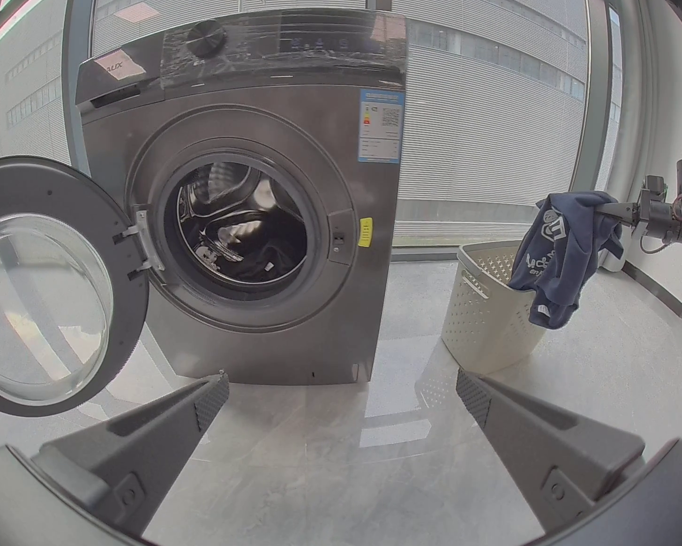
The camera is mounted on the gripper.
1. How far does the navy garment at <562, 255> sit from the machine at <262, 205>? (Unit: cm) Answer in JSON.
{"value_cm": 67.7}
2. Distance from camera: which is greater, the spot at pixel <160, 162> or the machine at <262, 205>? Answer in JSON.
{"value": "machine at <262, 205>"}
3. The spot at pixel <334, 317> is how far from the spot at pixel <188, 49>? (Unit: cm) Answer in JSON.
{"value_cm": 54.9}
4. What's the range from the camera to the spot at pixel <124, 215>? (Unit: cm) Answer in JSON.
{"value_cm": 34.2}
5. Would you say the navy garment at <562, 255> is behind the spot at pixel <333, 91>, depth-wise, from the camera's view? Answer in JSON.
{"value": true}
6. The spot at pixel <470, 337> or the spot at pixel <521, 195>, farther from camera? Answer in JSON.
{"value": "spot at pixel <521, 195>"}
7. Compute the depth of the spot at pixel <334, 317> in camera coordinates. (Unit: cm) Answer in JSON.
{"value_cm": 52.1}
